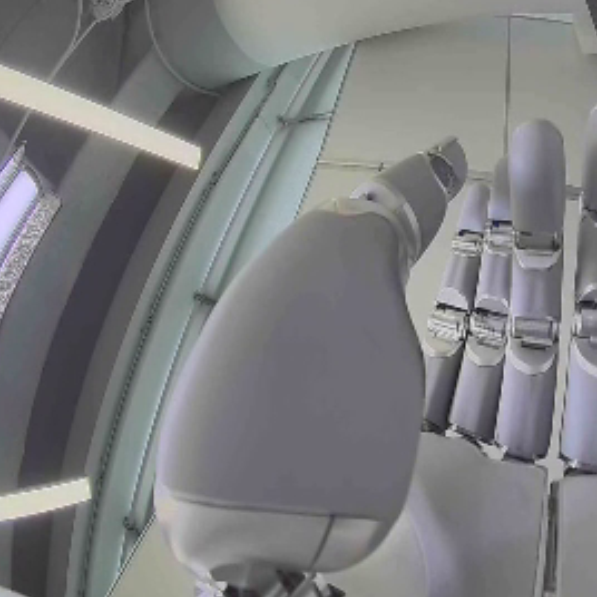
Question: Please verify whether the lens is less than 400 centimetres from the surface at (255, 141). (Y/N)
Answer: Y

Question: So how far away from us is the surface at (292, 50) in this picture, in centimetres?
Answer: Roughly 119.6 centimetres.

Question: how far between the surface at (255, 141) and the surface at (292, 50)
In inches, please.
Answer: 27.8 inches

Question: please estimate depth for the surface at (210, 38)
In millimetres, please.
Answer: It's about 1330 millimetres away.

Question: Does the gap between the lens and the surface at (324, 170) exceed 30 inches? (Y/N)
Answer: Y

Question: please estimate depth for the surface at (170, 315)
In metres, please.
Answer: Its depth is about 1.800 metres.

